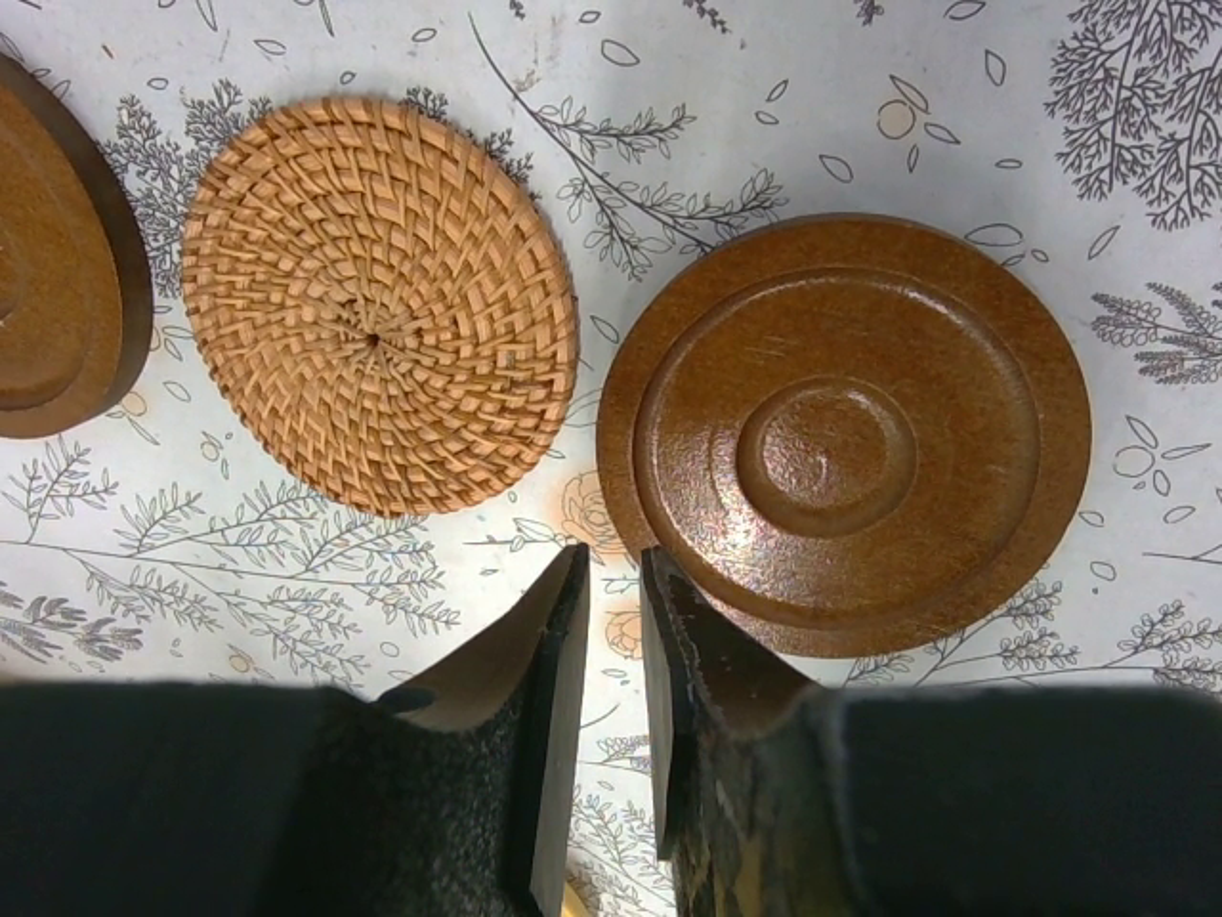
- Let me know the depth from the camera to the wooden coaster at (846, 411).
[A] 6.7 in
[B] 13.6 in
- [A] 6.7 in
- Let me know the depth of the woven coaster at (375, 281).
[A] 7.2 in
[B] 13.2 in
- [A] 7.2 in
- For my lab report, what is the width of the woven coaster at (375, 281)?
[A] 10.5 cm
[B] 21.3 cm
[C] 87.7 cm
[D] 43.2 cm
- [A] 10.5 cm
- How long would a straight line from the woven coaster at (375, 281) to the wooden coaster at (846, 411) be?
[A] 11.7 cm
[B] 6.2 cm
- [A] 11.7 cm
